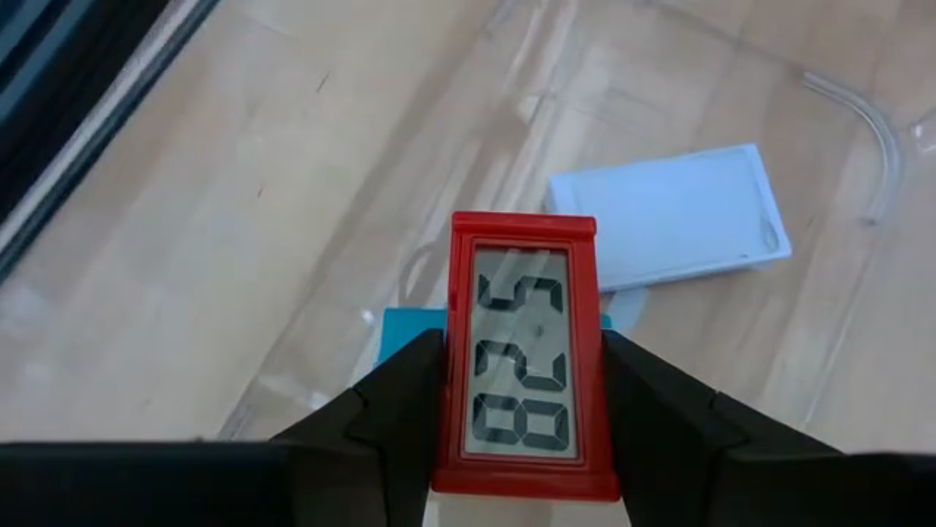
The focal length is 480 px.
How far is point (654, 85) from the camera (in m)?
0.163
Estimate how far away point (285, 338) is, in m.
0.150
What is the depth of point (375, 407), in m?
0.067
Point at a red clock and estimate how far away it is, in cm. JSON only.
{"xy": [524, 436], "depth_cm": 9.1}
